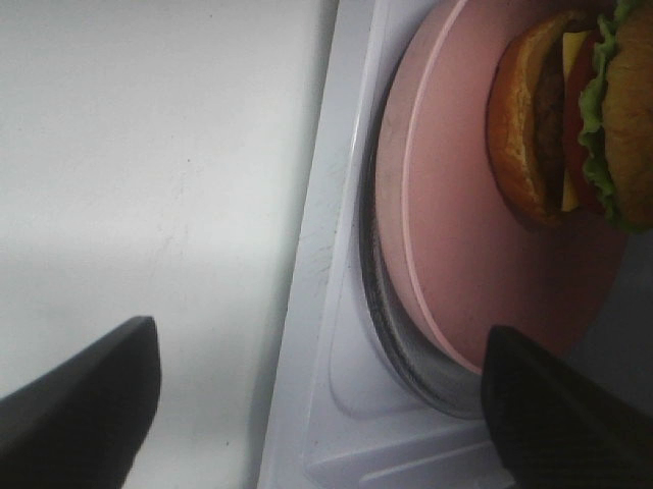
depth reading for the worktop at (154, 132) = 21 cm
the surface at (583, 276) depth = 31 cm
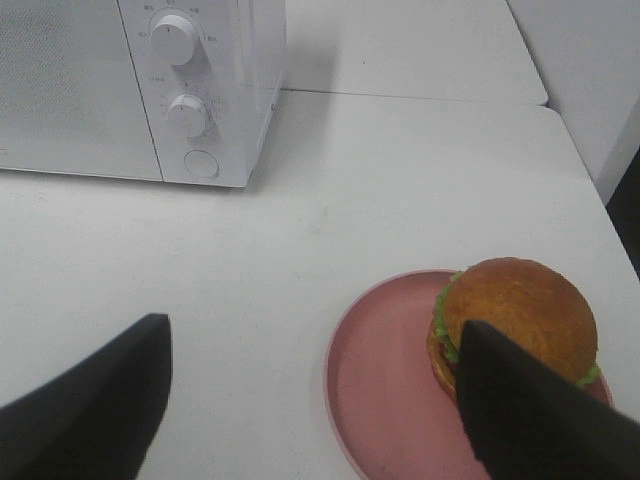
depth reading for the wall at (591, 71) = 61 cm
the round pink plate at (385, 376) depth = 40 cm
